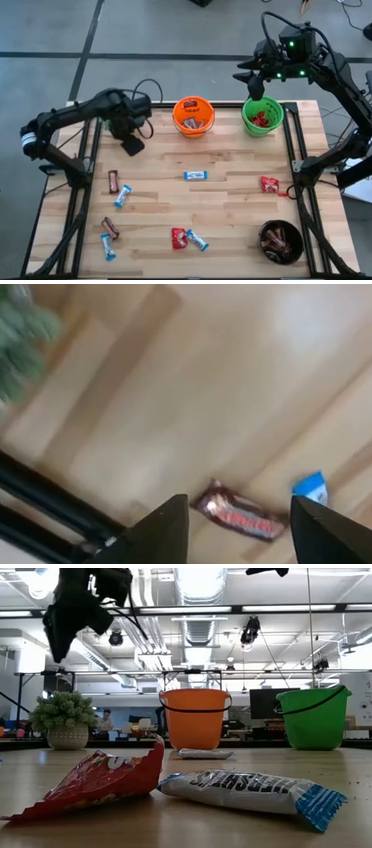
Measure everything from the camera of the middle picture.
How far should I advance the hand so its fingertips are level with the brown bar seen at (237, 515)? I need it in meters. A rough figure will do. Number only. 0.16
